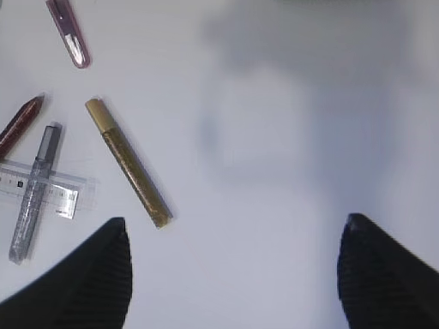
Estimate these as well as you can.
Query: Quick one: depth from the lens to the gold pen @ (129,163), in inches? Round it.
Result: roughly 15 in
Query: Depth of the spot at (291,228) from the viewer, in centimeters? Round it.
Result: roughly 37 cm
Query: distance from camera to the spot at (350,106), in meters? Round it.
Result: roughly 0.35 m
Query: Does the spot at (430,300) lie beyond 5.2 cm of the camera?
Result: yes
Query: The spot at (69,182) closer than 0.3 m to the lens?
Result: no
